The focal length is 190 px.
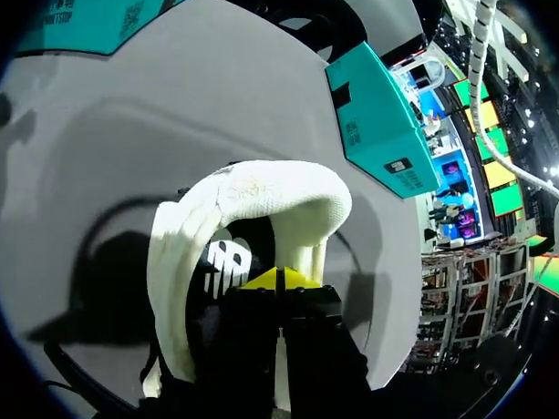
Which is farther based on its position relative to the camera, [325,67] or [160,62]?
[325,67]

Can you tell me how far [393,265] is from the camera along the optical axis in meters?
0.394

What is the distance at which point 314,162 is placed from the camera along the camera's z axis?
26.7cm

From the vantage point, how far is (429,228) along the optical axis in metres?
4.442

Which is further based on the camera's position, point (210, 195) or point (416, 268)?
point (416, 268)

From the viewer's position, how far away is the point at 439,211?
4554mm

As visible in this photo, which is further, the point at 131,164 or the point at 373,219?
the point at 373,219

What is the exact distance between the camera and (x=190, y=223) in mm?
83

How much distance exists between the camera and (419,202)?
4.084 metres

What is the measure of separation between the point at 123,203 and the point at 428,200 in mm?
6686

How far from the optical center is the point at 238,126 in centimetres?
19.8

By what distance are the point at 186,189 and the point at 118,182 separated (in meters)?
0.061

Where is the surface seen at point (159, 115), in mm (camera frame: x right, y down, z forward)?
(-115, -88, 141)

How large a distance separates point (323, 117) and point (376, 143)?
10.6cm

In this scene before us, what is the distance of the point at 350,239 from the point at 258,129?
0.208 m

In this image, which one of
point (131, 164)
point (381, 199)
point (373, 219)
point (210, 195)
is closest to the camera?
point (210, 195)

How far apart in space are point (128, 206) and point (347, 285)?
0.939 ft

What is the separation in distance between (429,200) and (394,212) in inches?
250.60

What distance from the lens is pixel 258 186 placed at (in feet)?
0.295

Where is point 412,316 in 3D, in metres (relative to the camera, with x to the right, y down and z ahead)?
(0.470, 0.391, 0.489)

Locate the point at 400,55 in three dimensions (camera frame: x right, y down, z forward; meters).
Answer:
(1.035, -1.290, 0.992)

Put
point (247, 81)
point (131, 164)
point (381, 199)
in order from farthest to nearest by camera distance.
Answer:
point (381, 199) > point (247, 81) > point (131, 164)

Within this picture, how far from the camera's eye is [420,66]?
361.5cm
